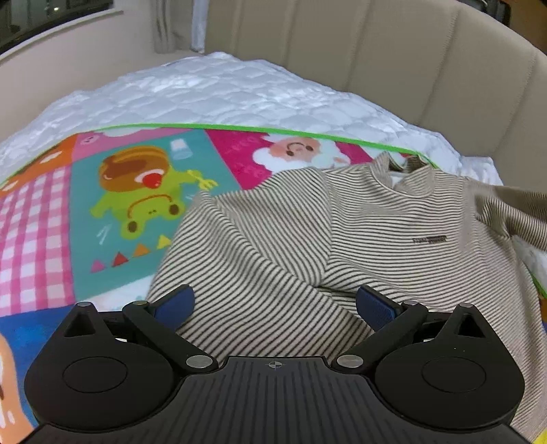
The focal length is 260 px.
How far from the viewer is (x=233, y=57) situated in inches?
24.54

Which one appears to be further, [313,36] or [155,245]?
[313,36]

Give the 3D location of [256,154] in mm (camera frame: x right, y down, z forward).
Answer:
(-23, -86, 302)

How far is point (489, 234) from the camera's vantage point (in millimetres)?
234

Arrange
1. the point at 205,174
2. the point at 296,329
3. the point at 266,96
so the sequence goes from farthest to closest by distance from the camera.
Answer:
the point at 266,96 → the point at 205,174 → the point at 296,329

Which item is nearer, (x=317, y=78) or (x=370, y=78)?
(x=370, y=78)

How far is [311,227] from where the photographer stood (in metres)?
0.196

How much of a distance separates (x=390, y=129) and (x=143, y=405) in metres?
0.498

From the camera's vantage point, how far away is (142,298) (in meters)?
0.169

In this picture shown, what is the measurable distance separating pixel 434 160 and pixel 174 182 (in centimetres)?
41.2

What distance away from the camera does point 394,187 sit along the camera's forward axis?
9.78 inches

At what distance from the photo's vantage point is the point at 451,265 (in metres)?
0.189

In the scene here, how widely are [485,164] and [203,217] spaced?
51.2cm

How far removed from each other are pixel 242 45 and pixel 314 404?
2.648 ft

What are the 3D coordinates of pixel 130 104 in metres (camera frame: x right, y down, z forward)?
(-0.276, -0.230, 0.387)

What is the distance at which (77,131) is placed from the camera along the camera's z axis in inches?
12.29

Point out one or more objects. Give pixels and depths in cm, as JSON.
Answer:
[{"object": "white quilted cover", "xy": [212, 88], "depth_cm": 44.4}, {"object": "bright cartoon blanket", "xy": [112, 191], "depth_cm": 23.0}, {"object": "beige striped shirt", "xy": [280, 232], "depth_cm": 19.0}, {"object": "tall beige padded headboard", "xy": [393, 51], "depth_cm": 39.8}]

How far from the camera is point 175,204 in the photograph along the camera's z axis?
23.5 centimetres
